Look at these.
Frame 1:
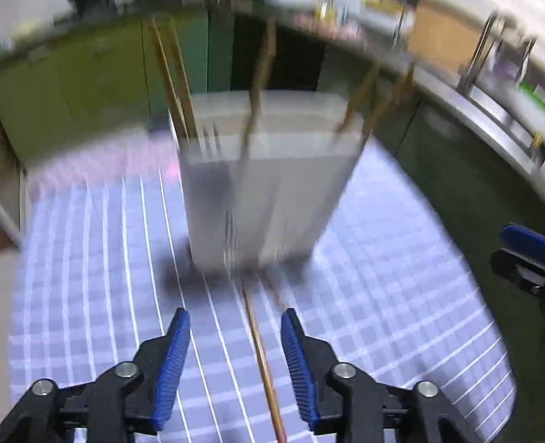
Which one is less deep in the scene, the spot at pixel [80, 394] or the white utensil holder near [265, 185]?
Comparing the spot at pixel [80, 394] with the white utensil holder near [265, 185], the nearer to the camera is the spot at pixel [80, 394].
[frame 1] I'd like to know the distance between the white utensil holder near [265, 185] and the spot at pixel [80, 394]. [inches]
distance from the white utensil holder near [265, 185] to the spot at pixel [80, 394] is roughly 6.9 inches
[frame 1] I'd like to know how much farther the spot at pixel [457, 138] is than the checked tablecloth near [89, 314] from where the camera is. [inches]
The extra depth of the spot at pixel [457, 138] over the checked tablecloth near [89, 314] is 16.5 inches.
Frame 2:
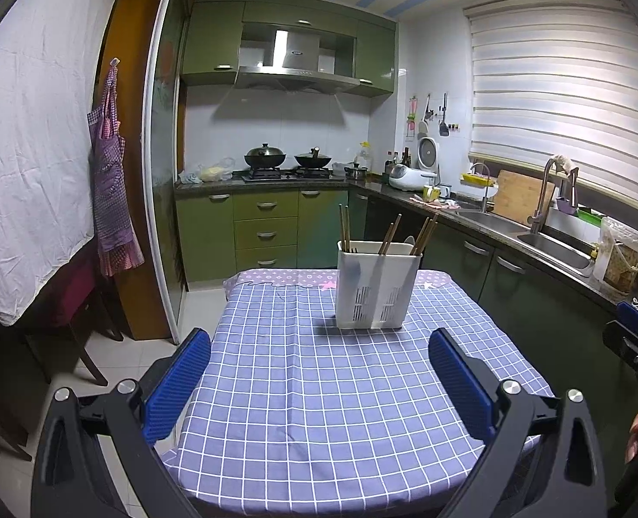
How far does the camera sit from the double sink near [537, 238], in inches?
In camera coordinates, the double sink near [537, 238] has a depth of 36.2 inches.
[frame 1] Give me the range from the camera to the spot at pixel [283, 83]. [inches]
In camera coordinates, the spot at pixel [283, 83] has a depth of 45.7 inches.
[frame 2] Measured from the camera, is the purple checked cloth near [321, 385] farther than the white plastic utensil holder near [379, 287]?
no
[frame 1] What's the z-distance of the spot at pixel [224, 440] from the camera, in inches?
The depth of the spot at pixel [224, 440] is 7.3 inches.
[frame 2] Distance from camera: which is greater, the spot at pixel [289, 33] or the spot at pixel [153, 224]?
When the spot at pixel [289, 33] and the spot at pixel [153, 224] are compared by camera distance, the farther is the spot at pixel [289, 33].
